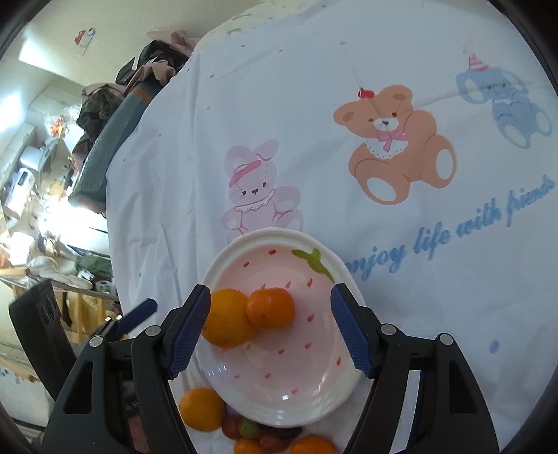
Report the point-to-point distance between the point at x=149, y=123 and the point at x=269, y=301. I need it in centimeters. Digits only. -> 55.6
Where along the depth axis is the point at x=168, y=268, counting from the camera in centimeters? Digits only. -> 30.9
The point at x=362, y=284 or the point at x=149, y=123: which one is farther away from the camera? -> point at x=149, y=123
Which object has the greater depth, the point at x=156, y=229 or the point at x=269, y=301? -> point at x=156, y=229
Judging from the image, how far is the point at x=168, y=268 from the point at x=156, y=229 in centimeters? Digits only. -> 9.2
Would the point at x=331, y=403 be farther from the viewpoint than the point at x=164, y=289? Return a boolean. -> False
